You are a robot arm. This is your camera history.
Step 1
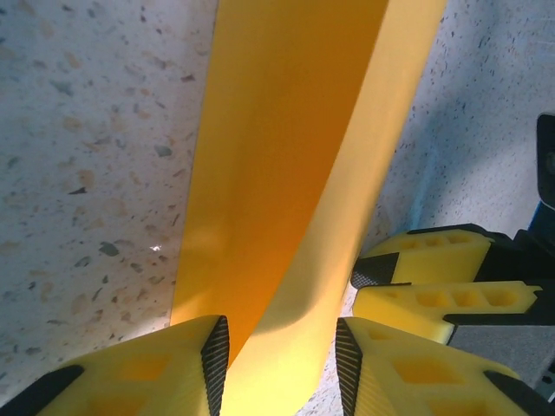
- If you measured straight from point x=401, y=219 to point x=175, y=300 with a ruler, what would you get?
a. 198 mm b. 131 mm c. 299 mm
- b
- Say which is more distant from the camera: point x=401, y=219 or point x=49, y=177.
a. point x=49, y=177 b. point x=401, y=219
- b
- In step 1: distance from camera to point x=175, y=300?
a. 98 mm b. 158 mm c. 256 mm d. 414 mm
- a
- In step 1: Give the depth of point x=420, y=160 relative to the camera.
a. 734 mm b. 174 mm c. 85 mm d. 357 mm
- b
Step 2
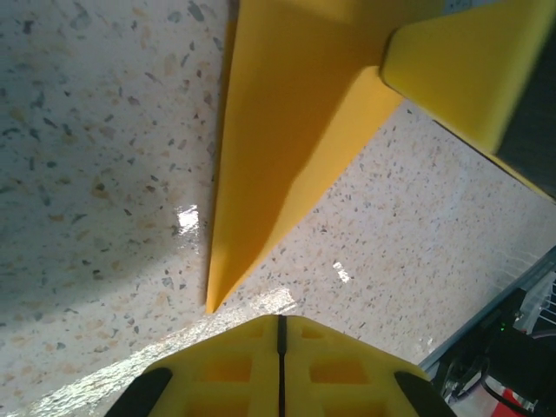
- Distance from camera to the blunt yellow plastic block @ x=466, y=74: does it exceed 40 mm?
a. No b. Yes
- b
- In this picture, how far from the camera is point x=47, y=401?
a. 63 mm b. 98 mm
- b
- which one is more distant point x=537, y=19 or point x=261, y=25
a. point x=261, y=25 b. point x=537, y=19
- a
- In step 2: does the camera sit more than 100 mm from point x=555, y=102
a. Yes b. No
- b
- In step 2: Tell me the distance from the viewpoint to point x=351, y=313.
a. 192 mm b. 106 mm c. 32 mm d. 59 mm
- a
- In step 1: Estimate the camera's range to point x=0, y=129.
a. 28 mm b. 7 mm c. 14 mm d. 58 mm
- d
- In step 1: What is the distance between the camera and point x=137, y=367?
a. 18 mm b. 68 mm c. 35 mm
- b
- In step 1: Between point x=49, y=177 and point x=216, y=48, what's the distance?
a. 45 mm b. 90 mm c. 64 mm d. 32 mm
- a
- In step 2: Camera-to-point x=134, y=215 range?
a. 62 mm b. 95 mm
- b
